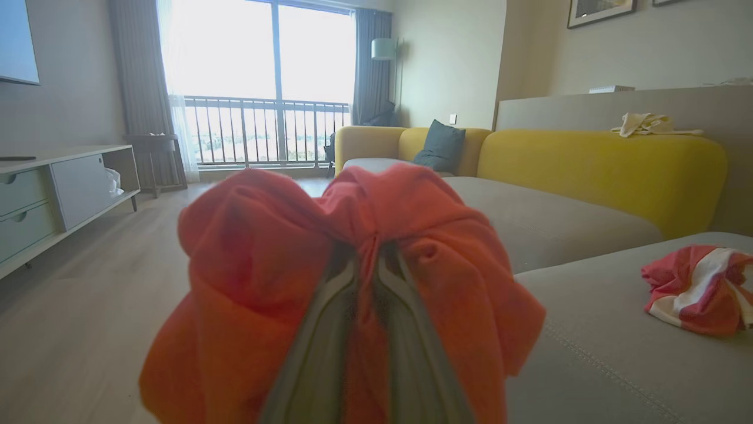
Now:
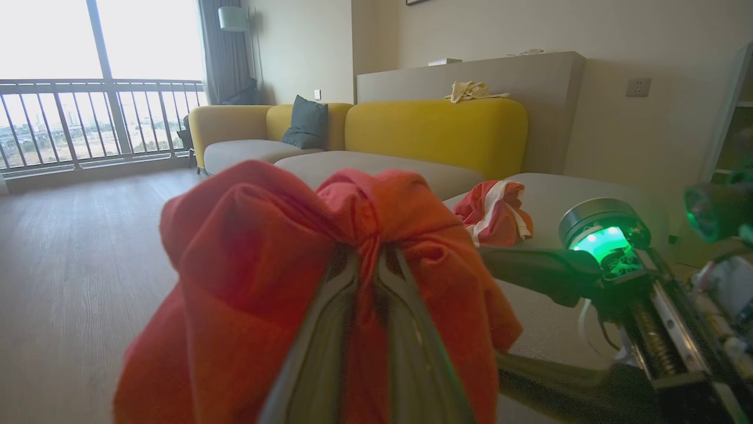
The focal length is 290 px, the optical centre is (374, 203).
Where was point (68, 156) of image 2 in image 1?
[242, 158]
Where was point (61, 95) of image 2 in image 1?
[245, 110]
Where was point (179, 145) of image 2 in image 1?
[322, 157]
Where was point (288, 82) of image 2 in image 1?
[425, 106]
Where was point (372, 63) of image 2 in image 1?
[519, 89]
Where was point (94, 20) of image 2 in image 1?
[277, 52]
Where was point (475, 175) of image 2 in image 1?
[646, 225]
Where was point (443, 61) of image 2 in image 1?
[610, 88]
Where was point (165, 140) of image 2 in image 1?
[312, 152]
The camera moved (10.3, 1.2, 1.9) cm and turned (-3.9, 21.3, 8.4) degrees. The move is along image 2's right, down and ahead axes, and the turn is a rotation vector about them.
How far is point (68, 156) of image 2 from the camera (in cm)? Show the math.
Same point in image 1: (242, 158)
Lens distortion: too large to triangulate
Depth by eye ≈ 261.6 cm
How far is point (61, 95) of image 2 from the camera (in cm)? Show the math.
Same point in image 1: (245, 110)
Lens distortion: too large to triangulate
Depth by eye ≈ 251.0 cm
